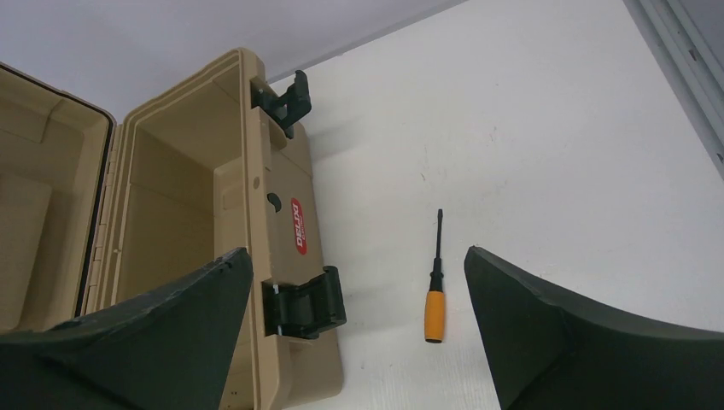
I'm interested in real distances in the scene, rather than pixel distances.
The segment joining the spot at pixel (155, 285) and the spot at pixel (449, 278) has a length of 0.375 meters.
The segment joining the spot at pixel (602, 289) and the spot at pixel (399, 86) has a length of 0.381 meters.
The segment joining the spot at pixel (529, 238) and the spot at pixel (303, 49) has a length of 0.501 meters.
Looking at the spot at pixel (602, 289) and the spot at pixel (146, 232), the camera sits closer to the spot at pixel (602, 289).
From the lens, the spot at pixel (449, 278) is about 0.430 meters away.
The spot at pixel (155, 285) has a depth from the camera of 0.478 meters.
